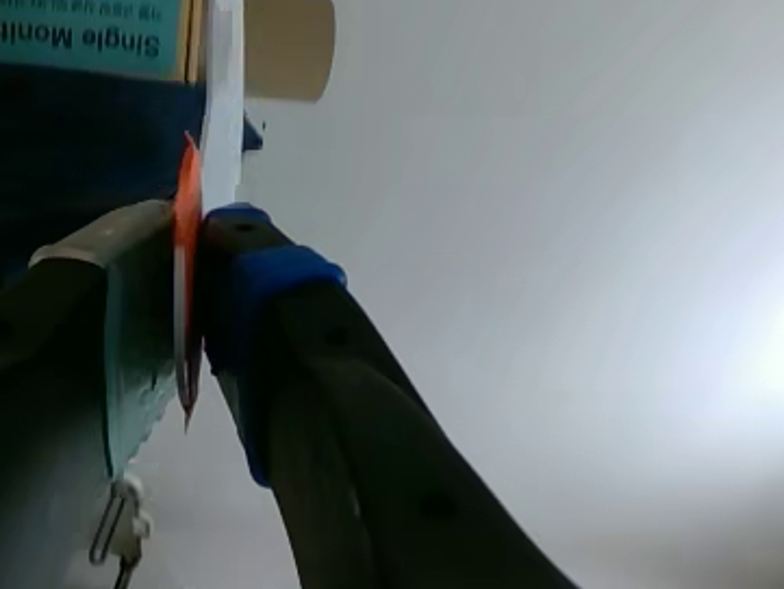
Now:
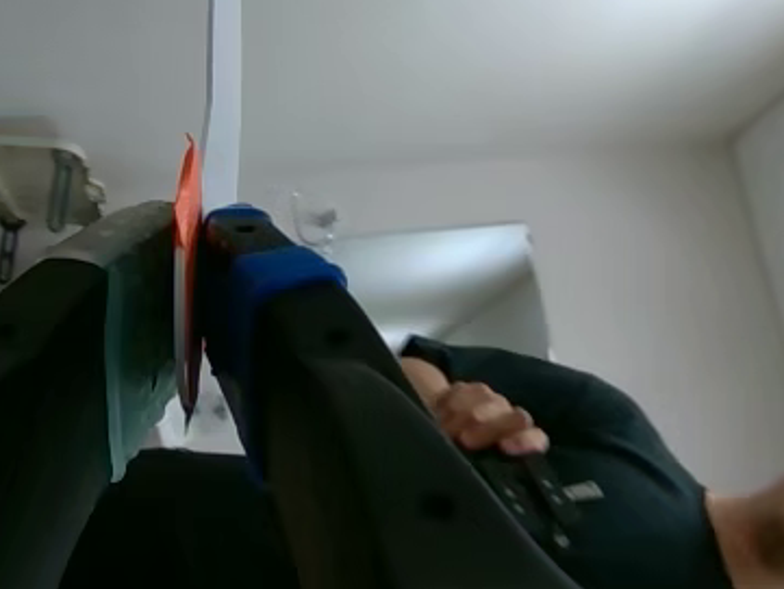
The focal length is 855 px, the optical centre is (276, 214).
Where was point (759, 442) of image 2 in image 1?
out of view
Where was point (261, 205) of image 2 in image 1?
hidden
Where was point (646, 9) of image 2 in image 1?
[731, 440]
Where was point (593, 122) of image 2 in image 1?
[671, 544]
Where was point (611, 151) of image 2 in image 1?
[688, 577]
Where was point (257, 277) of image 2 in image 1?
on the gripper
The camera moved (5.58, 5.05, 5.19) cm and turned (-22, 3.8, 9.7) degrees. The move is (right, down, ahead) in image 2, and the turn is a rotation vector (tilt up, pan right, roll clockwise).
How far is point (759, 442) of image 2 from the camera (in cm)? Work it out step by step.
Same point in image 1: out of view, so can't triangulate
Depth by eye: about 244.6 cm
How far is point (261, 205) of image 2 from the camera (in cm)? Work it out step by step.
Same point in image 1: hidden, so can't triangulate
Depth by eye: about 266.3 cm
